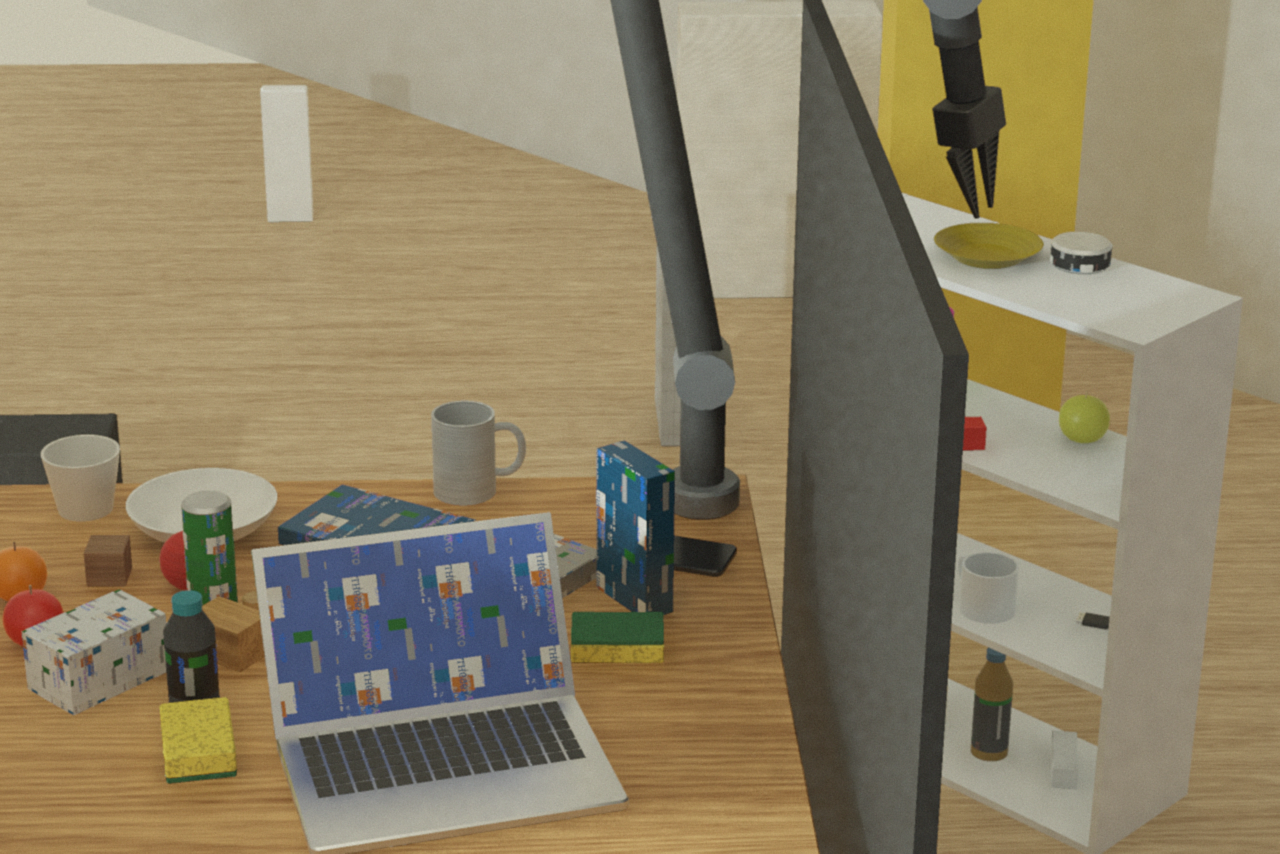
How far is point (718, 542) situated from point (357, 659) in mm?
533

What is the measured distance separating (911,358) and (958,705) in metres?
2.024

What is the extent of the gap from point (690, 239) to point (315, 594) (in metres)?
0.621

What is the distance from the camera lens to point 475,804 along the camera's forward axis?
8.013ft

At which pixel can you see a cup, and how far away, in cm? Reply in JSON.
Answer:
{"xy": [82, 475], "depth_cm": 296.5}

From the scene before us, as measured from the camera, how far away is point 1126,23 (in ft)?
16.906

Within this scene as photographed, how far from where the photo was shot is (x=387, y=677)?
8.470 ft

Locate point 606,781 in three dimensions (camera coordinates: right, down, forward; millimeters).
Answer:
(-32, 340, 2480)

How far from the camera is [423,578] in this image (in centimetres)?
260.1

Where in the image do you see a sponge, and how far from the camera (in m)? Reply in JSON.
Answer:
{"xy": [198, 740], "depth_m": 2.509}

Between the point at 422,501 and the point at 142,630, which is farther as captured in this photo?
the point at 422,501

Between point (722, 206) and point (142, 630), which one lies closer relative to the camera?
point (142, 630)

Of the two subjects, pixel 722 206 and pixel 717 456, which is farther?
pixel 722 206

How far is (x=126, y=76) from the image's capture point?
712.4 cm

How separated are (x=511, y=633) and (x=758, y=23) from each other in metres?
2.997

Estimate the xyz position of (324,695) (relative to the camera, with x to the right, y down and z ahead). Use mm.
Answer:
(-313, 267, 2564)

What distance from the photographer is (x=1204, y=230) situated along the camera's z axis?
516.8 cm

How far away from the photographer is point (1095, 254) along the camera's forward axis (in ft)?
11.777

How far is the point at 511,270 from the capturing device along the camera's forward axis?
5.804m
